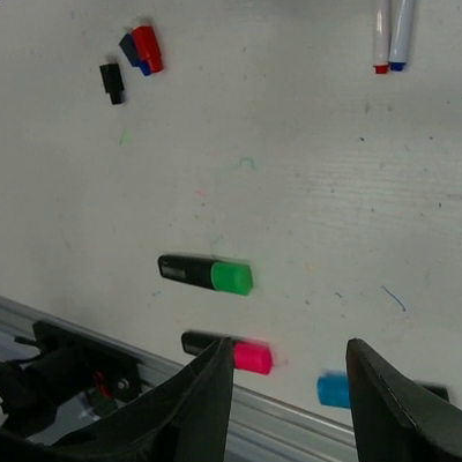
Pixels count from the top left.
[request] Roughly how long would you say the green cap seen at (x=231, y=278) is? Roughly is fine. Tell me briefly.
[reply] 4 cm, roughly.
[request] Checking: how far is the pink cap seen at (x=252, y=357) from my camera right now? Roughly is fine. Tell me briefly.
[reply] Around 41 cm.
